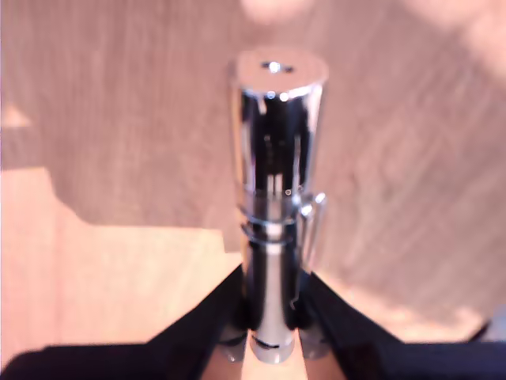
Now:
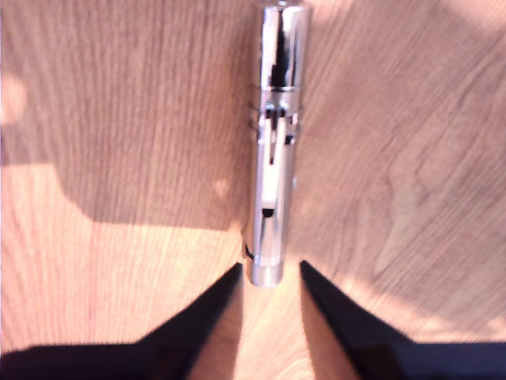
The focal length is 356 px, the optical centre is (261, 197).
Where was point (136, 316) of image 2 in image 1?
[106, 318]
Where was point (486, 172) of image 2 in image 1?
[448, 168]
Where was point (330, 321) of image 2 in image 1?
on the gripper
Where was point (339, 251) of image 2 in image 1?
hidden
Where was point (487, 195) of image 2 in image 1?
[449, 189]
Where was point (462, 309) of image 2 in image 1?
[429, 300]
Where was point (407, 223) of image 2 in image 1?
[374, 218]
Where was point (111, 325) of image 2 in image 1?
[81, 328]
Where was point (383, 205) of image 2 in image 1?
[350, 201]
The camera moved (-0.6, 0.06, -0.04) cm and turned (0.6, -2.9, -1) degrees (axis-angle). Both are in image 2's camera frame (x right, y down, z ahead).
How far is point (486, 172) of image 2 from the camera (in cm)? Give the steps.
Match in image 1: (448, 168)
Lens distortion: small
Corrected for the turn = (448, 168) rotated by (-0.6, 2.9, 1) degrees = (472, 174)
Shift in x = 472 - 486 = -14 px
Pixels from centre = 472 - 261 = 211 px
Depth = (focal length * move right - pixels from centre * move ahead) / shift = (356 * (-0.6) - 211 * (-0.04)) / (-14) = (-213.6 - (-8.44)) / (-14) = -205.16 / (-14) = 14.7 cm
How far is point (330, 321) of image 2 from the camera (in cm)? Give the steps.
Match in image 1: it moves with the camera, so can't triangulate
Depth by eye ≈ 8.8 cm
